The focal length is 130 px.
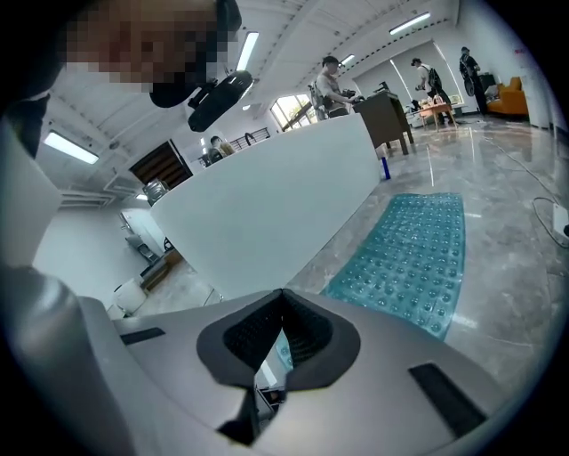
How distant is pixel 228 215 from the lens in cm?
43.5

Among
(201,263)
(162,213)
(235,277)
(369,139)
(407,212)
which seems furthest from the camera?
(369,139)

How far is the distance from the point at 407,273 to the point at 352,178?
61.0 cm

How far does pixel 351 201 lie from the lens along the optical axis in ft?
2.48

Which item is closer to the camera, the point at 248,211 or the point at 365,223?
the point at 248,211

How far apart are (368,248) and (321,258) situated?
21.5cm

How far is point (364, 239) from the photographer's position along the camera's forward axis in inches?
22.23

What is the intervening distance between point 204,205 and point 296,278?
47.7 centimetres

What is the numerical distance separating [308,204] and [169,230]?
0.55 meters

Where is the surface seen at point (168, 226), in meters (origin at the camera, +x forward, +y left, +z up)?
(0.343, 0.370, -0.003)

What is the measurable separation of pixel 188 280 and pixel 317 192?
5.602 feet

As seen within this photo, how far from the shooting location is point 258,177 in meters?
0.47

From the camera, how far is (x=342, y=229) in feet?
2.34

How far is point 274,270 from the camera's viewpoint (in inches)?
21.47

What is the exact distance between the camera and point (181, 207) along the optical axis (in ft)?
1.17

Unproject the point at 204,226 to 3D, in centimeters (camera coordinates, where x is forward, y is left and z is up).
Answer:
(40.1, 26.6, -0.4)

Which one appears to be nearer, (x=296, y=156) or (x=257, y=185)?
(x=257, y=185)

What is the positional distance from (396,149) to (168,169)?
5.33 metres

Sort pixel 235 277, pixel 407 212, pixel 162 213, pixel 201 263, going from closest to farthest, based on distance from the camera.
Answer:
1. pixel 162 213
2. pixel 201 263
3. pixel 235 277
4. pixel 407 212

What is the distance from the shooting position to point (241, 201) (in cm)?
45.1

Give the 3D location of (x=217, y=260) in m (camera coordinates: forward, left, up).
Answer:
(0.432, 0.240, -0.122)

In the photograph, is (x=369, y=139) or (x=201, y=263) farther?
(x=369, y=139)

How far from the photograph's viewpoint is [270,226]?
1.695 feet
